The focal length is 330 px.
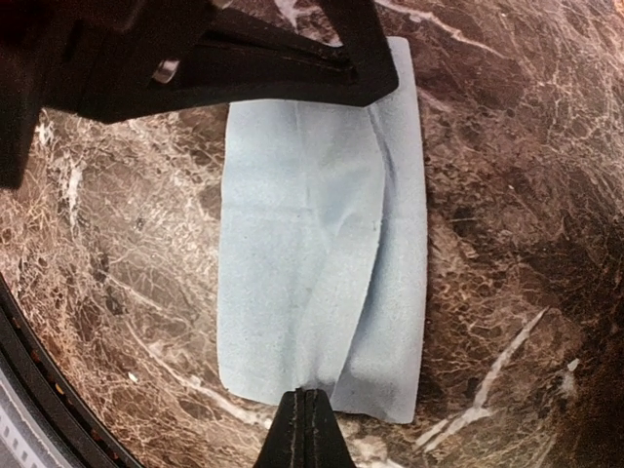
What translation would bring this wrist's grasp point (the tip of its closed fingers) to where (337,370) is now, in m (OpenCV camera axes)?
(0.012, -0.005, 0.015)

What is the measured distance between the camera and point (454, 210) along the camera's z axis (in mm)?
105

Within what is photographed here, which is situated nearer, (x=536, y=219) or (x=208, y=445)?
(x=536, y=219)

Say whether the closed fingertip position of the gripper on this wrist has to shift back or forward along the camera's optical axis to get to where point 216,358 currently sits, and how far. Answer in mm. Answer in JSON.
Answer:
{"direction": "forward", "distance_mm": 24}

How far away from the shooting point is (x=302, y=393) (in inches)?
3.48

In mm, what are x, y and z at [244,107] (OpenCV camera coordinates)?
(-21, -46, 115)

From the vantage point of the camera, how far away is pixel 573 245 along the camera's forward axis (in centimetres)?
9.7

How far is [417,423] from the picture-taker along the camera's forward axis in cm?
10.7

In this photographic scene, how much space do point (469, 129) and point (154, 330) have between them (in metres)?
0.142

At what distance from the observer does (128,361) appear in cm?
12.5

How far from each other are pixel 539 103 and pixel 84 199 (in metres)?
0.193

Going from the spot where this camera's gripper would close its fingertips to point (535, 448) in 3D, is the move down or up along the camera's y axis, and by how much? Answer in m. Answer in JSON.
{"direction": "down", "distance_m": 0.039}

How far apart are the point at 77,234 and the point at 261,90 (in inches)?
4.40

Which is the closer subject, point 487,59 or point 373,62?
point 373,62

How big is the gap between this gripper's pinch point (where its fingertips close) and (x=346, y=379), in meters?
0.021

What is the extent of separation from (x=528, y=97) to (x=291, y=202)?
0.324ft

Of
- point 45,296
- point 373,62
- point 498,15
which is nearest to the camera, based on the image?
point 373,62

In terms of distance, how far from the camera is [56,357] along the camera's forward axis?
13.3cm

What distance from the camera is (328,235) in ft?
0.363

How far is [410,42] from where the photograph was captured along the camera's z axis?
106 mm

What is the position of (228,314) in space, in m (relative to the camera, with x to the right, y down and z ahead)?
(-0.027, 0.029, 0.117)

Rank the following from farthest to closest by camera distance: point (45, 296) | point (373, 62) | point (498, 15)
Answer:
1. point (45, 296)
2. point (498, 15)
3. point (373, 62)

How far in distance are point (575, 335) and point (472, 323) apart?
0.160 ft

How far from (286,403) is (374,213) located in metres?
0.064

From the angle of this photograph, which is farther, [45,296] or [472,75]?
[45,296]

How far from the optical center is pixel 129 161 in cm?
12.4

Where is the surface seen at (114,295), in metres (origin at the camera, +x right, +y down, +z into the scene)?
(-0.080, 0.026, 0.125)
